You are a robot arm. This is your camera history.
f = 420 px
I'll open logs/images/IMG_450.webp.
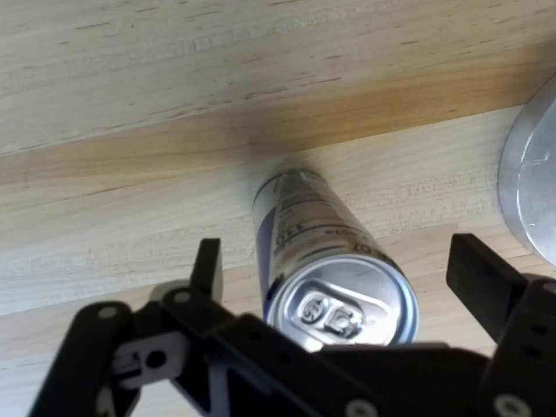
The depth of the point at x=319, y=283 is 5.4 inches.
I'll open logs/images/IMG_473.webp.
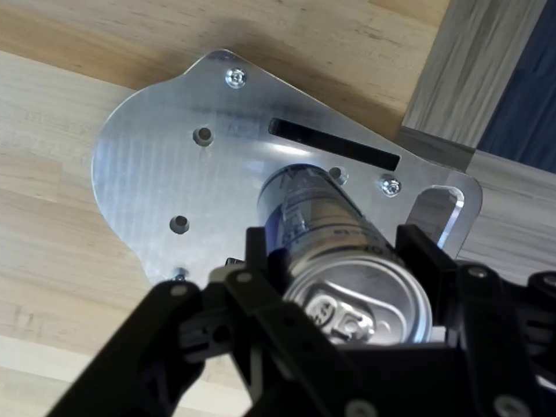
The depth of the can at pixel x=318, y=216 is 6.3 inches.
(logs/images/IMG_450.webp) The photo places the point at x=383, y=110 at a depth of 9.9 inches.
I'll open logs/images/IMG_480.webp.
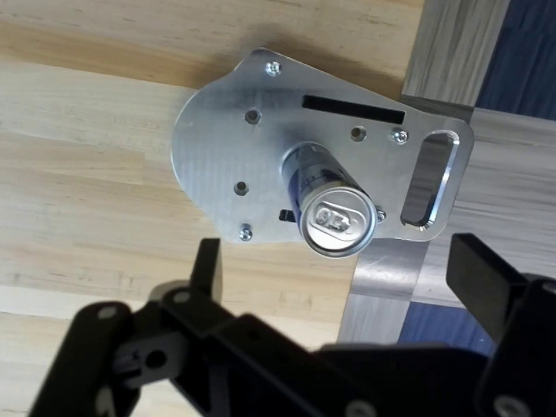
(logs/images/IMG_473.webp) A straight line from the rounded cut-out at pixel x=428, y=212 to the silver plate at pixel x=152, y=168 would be 8.2 inches long.
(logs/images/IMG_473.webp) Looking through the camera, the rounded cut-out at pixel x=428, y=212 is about 13.0 inches away.
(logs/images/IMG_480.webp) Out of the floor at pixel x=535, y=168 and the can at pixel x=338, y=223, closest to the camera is the can.
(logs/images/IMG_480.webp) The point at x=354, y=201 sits 11.0 inches from the camera.
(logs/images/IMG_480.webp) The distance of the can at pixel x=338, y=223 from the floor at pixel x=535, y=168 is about 47.0 inches.
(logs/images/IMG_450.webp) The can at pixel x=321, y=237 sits 5.8 inches from the camera.
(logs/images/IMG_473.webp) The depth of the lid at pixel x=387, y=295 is 5.2 inches.
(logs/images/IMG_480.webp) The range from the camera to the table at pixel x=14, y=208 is 16.2 inches.
